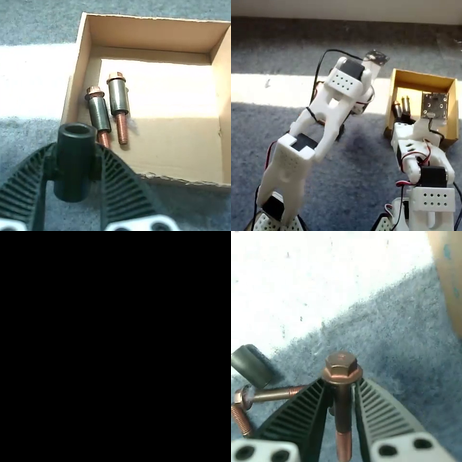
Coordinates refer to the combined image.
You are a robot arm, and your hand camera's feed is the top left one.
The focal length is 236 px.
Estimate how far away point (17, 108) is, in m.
0.25
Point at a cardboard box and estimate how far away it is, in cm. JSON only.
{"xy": [81, 57], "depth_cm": 23.1}
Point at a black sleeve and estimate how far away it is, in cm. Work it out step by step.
Position in the image: (73, 176)
Opposite edges: (70, 202), (78, 122)
Apparent span = sqrt((78 - 70)^2 + (202 - 122)^2) = 80 px
Real span ≈ 3.9 cm
Distance = focal length * real span / apparent span = 236 * 3.9 / 80 = 11.5 cm
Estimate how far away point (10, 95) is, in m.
0.26
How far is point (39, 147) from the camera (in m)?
0.23
